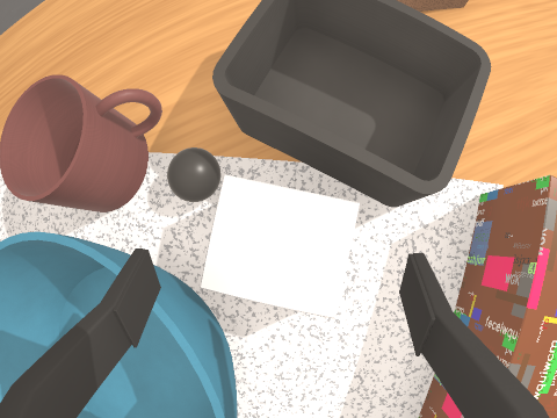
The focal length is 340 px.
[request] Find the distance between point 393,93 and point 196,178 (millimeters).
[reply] 177
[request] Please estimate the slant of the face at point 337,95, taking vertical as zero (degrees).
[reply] 90
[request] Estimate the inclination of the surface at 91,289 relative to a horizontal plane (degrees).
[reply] 0
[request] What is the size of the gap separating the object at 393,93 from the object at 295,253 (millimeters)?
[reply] 20
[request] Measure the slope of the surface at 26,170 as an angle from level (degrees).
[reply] 90
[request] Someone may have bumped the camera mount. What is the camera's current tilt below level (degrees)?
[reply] 83
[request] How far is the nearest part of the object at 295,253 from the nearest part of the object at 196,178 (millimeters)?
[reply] 18
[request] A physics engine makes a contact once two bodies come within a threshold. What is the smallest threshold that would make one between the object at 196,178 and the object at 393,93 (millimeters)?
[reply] 31
